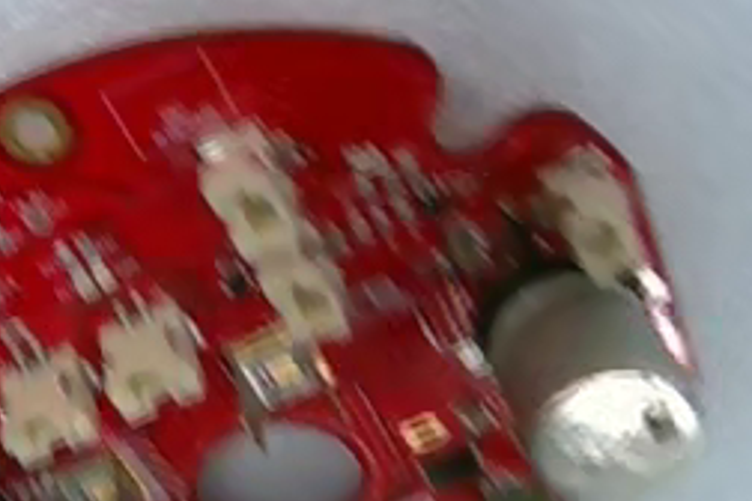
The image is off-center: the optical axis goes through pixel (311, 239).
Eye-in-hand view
Determine the vector, in m, from the camera's origin to the silver cylinder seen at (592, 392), with components along x right, y down, z forward. Answer: (0.024, 0.013, 0.102)
